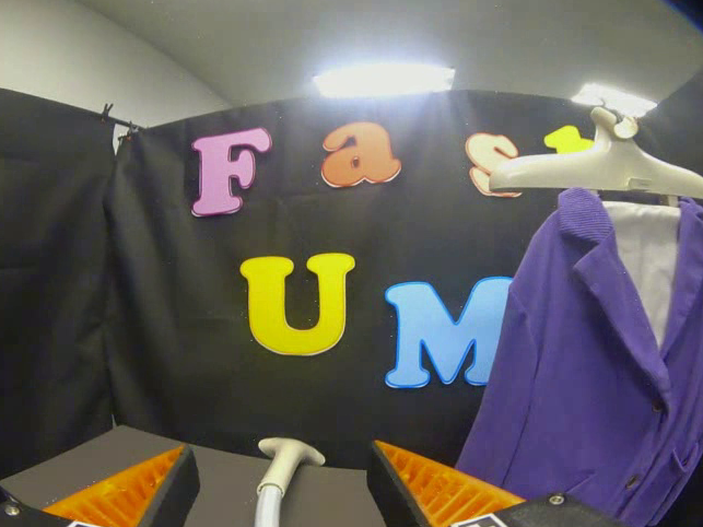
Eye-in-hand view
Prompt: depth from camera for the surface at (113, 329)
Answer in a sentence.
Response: The distance between the lens and the surface at (113, 329) is 879mm.

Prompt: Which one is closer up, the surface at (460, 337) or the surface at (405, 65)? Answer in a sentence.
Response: Looking at the surface at (460, 337) and the surface at (405, 65), the camera sits closer to the surface at (460, 337).

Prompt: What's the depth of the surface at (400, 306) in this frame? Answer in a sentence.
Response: In camera coordinates, the surface at (400, 306) has a depth of 883mm.

